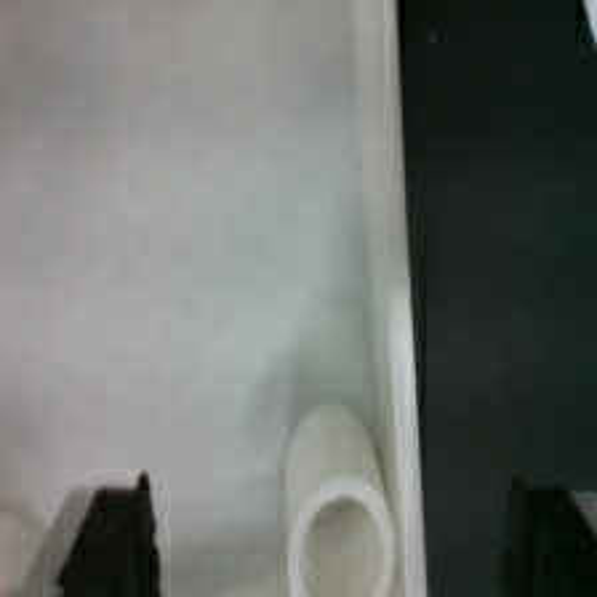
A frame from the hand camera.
spatial distance the surface at (219, 318) to the surface at (526, 329) ... 4.3 inches.
the surface at (129, 206) depth from viewpoint ... 5.3 inches.
depth to the surface at (409, 211) ... 5.6 inches.
the surface at (219, 318) camera depth ... 5.7 inches.
the surface at (102, 475)–the surface at (465, 561) distance ... 5.5 inches.
camera range to the surface at (102, 475) ... 5.9 inches.
lens-to-surface at (526, 329) distance ... 6.0 inches.
the surface at (569, 169) z distance from camera ... 5.6 inches.
